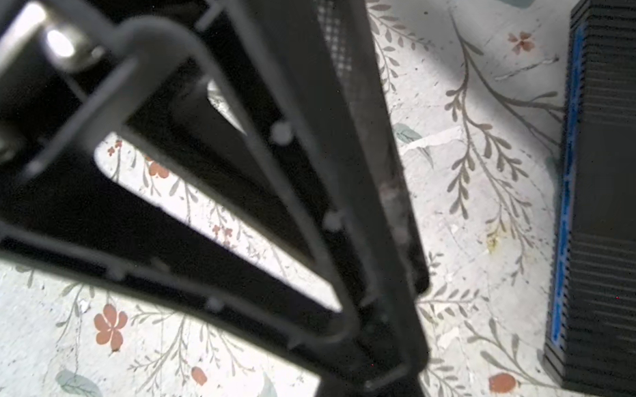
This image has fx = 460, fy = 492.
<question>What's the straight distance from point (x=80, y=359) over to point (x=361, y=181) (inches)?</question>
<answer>Roughly 8.7 inches in a straight line.</answer>
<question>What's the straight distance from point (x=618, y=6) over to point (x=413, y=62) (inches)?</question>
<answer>Roughly 3.4 inches in a straight line.</answer>
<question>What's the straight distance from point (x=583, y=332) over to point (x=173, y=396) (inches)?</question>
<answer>Roughly 6.9 inches in a straight line.</answer>
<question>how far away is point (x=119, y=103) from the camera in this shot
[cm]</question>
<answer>Around 6.6 centimeters.</answer>
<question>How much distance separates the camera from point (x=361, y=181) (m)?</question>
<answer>That's 0.068 meters.</answer>
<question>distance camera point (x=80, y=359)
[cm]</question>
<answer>Point (x=80, y=359) sits about 24.4 centimeters away.</answer>
